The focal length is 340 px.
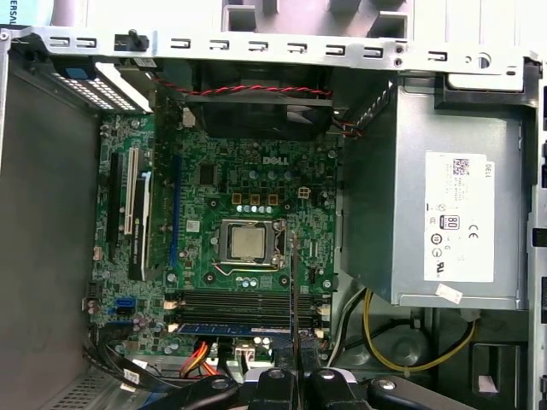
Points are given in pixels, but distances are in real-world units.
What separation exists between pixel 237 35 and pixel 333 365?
0.298 meters

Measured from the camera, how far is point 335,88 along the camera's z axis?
9.22 inches

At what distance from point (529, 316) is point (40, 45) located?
1.101 ft

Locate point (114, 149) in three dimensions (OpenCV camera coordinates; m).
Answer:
(-0.161, -0.060, 0.345)

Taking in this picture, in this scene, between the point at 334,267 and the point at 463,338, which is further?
the point at 334,267

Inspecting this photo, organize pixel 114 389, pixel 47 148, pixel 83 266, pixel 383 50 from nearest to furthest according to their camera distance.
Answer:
1. pixel 383 50
2. pixel 47 148
3. pixel 114 389
4. pixel 83 266

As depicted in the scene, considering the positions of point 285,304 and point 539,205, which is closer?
point 539,205

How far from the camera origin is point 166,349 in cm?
33.6

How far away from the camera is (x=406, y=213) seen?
205 millimetres

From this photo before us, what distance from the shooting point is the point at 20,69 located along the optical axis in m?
0.238

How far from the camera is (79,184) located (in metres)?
0.316

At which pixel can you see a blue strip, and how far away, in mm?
(232, 327), 326 mm

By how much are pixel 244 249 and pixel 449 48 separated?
0.235m

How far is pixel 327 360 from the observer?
336mm

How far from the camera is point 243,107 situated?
22.8 centimetres

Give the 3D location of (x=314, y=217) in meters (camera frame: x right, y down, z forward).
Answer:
(0.043, 0.009, 0.346)

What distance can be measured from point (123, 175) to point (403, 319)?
32.4 cm

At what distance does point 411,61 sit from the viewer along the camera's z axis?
0.194m
